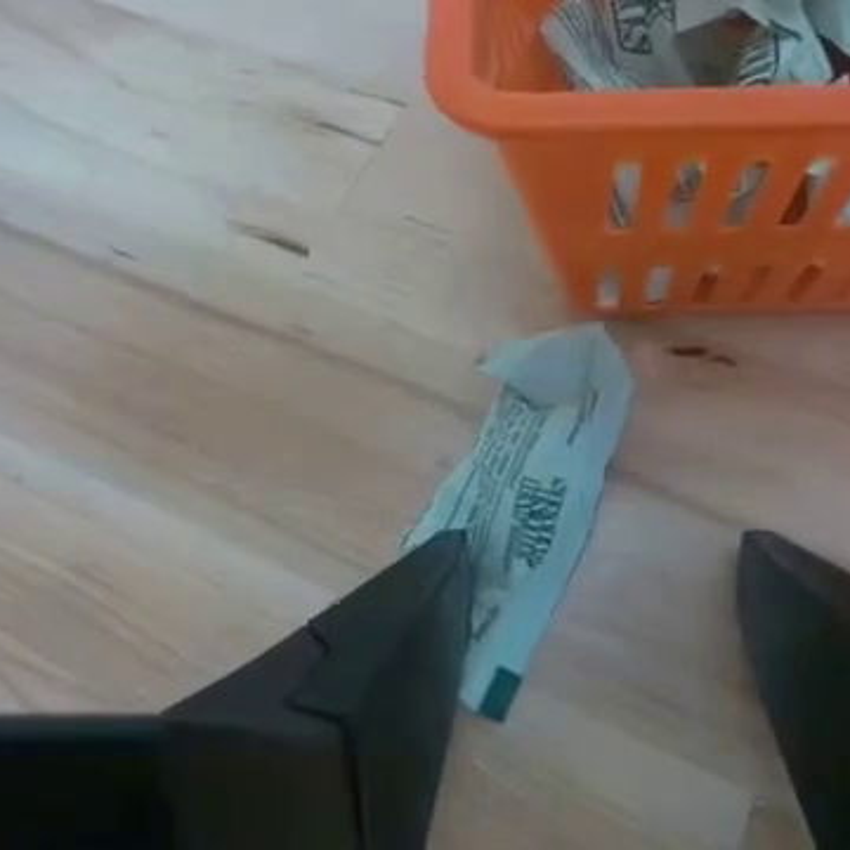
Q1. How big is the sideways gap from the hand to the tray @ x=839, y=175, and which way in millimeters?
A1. Right 23 mm.

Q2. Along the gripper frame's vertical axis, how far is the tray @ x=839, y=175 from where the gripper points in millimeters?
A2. Up 52 mm.

